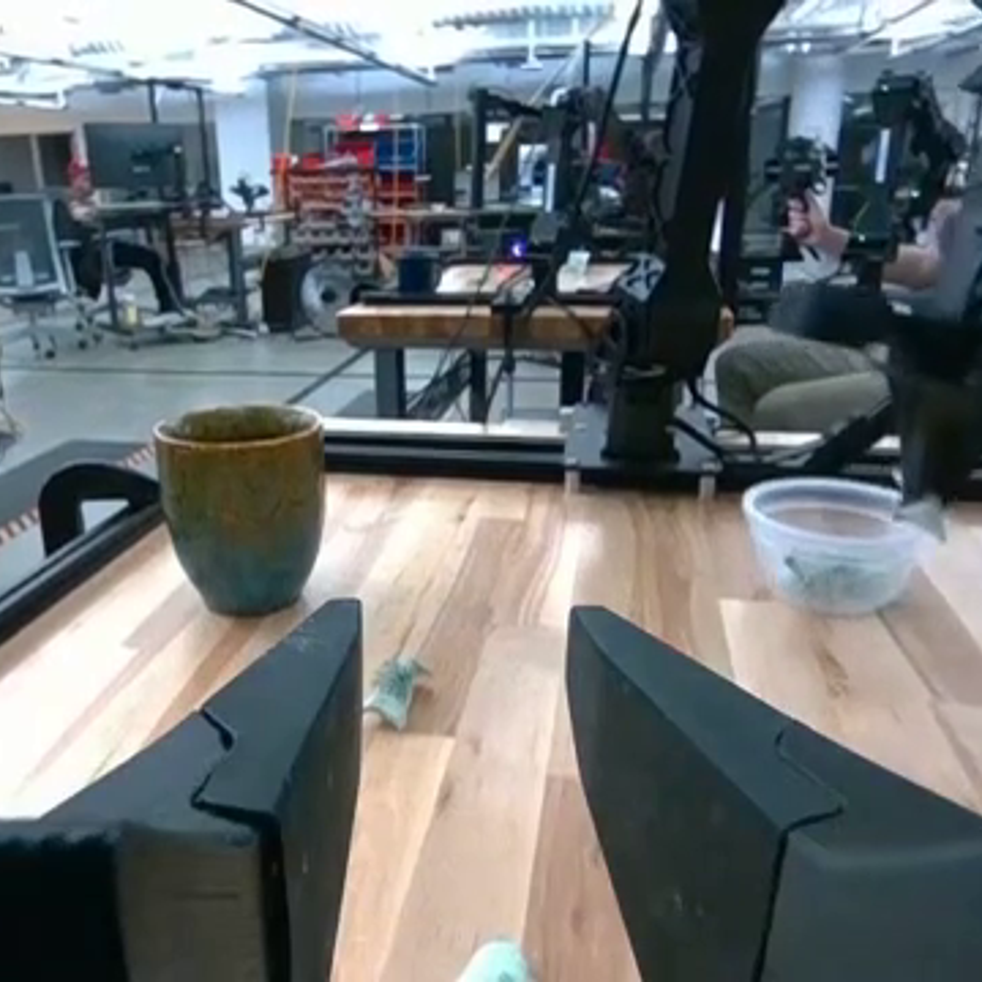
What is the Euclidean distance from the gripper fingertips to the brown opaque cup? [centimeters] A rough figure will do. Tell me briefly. Straight-line range from the fingertips to the brown opaque cup: 40 centimetres.
